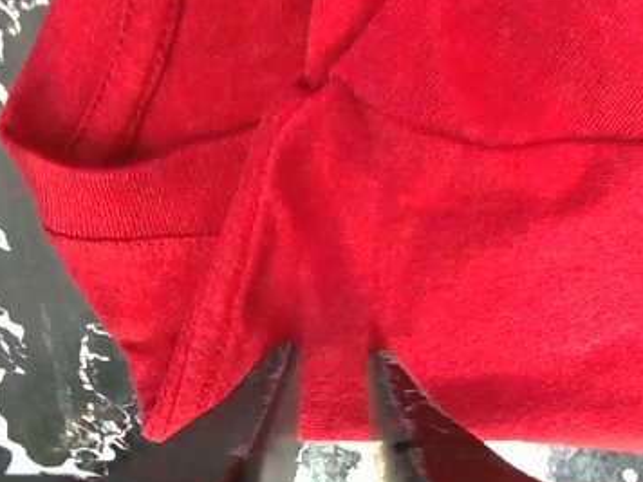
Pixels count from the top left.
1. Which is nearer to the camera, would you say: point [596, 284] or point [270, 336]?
point [596, 284]
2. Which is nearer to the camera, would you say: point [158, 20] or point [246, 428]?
point [246, 428]
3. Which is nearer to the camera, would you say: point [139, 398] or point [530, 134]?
point [530, 134]
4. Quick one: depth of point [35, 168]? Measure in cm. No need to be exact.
14 centimeters
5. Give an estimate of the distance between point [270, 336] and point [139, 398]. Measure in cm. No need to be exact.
4 centimeters
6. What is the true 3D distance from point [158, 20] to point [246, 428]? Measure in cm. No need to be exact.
8 centimeters
